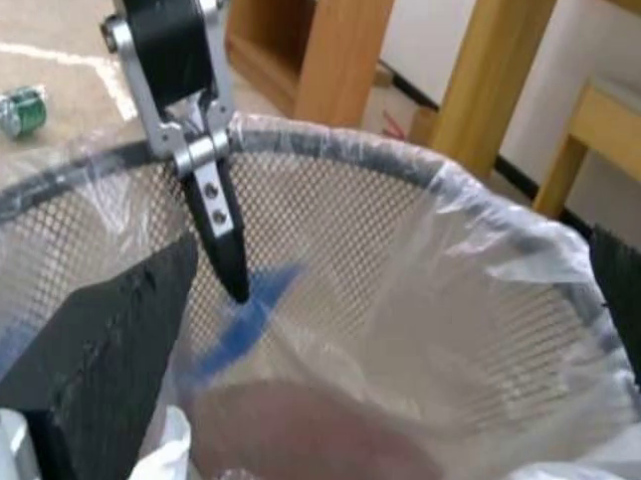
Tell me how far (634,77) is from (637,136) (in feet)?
0.855

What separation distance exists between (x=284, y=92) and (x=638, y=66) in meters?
1.088

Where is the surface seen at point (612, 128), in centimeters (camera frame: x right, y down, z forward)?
(82.3, -23.6, 131.1)

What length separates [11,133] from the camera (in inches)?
35.32

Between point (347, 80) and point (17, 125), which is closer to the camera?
point (17, 125)

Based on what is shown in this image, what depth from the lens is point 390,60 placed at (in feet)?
7.862

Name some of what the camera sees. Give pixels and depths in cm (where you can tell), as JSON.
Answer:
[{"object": "plastic bottle", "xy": [4, 113], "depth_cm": 89.3}, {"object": "bin", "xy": [436, 222]}]

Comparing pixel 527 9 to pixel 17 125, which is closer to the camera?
pixel 17 125

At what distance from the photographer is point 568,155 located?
145.6cm

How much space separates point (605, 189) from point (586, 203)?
0.231 ft

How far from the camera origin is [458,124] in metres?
1.512

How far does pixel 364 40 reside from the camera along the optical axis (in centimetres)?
150.1

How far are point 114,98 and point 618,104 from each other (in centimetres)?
129.8

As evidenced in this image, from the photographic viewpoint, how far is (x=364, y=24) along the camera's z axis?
4.844 feet

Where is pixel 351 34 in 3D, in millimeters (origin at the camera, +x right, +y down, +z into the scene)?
(96, -461, 1458)

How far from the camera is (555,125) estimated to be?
5.389 feet

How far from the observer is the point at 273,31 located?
1680 mm
